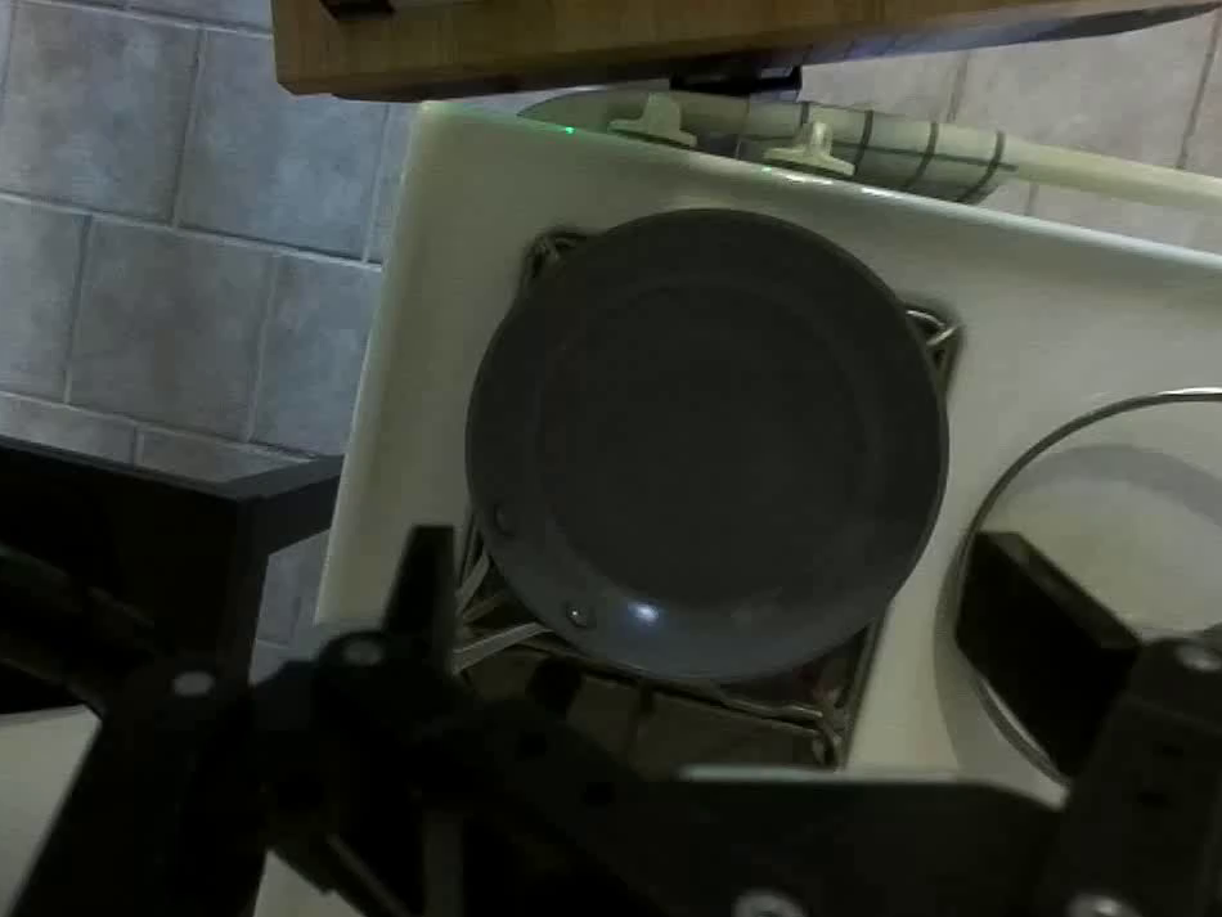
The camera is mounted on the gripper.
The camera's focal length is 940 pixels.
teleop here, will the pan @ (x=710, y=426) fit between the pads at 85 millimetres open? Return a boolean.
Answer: False
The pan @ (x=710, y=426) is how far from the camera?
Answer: About 452 millimetres.
